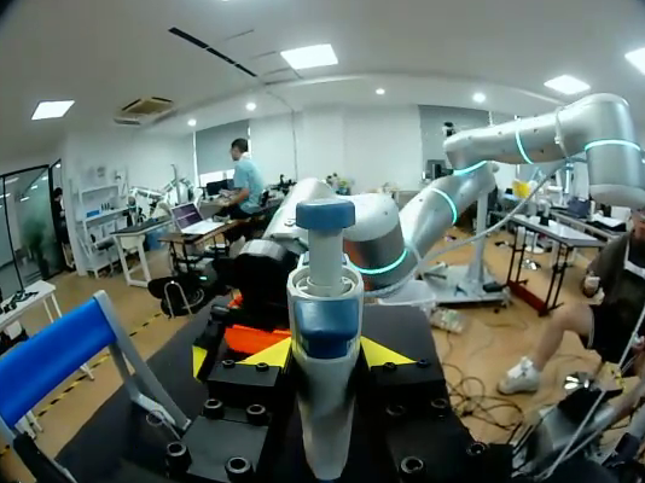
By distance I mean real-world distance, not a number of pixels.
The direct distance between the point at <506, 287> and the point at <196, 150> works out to 6.85 m.
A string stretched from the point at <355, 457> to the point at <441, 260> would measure 3.12 m.
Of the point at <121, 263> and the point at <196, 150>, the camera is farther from the point at <196, 150>.
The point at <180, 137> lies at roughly 5.32 m from the camera.
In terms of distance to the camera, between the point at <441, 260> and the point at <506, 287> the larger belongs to the point at <441, 260>.
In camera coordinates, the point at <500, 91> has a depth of 2.83 m.
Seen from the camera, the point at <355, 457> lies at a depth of 0.29 m.
